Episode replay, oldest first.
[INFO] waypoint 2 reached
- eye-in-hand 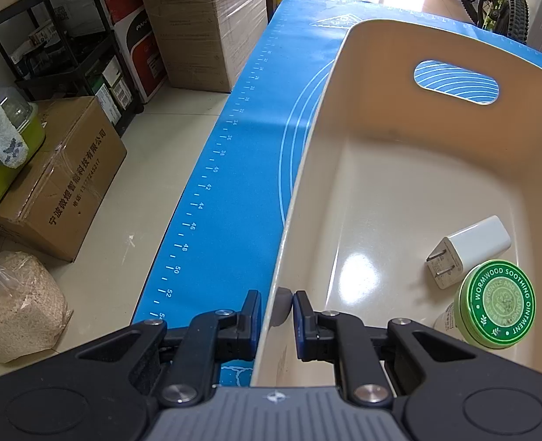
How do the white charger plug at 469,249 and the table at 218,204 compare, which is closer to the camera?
The white charger plug.
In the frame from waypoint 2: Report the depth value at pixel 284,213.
Approximately 10 inches.
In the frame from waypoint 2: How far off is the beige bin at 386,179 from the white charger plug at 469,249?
Approximately 4 inches.
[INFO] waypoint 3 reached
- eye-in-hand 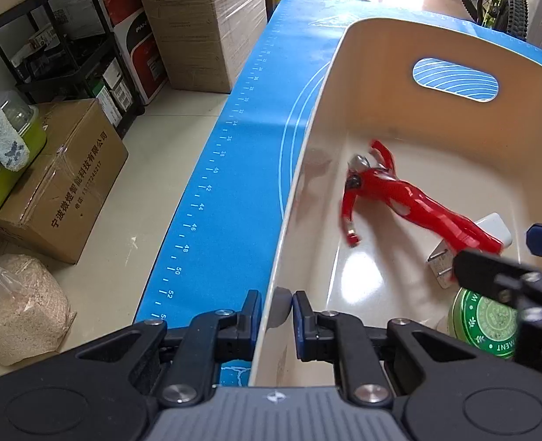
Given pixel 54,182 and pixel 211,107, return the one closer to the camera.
Pixel 54,182.
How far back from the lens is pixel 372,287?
Approximately 9 inches.
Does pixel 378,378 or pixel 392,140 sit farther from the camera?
Pixel 392,140.
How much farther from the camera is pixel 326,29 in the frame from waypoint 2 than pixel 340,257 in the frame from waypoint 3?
7 inches.
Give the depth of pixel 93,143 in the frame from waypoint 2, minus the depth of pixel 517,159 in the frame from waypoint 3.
20 inches.
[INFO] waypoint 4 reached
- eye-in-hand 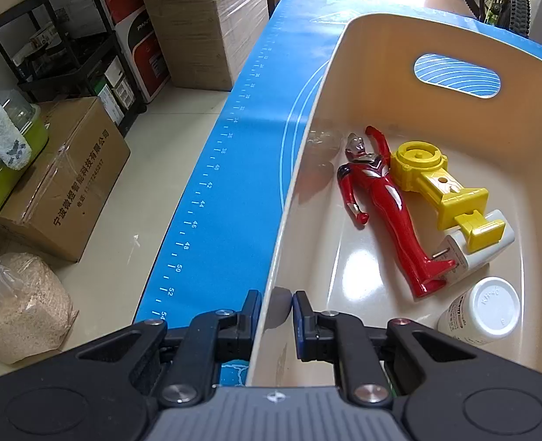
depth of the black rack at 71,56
Approximately 26 inches.
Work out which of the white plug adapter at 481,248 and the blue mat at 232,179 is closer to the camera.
The white plug adapter.
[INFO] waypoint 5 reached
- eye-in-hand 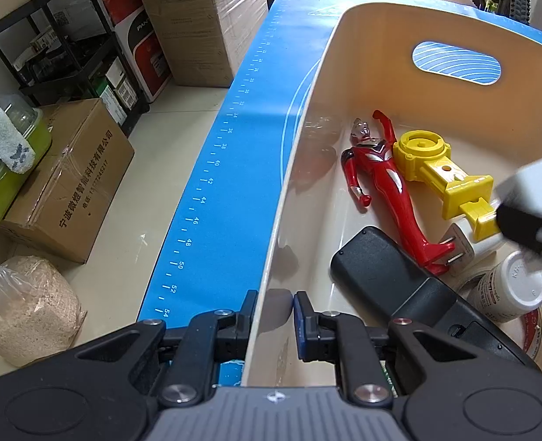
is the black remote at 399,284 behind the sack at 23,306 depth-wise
No.
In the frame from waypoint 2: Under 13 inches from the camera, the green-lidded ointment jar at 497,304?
Yes.
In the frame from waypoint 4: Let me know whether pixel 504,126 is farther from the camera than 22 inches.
No.
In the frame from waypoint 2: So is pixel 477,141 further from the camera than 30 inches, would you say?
No.
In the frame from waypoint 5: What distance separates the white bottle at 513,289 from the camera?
Approximately 6 inches.
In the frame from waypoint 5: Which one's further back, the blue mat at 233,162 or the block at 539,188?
The blue mat.
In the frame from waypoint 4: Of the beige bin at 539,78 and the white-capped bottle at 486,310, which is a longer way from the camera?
The beige bin.
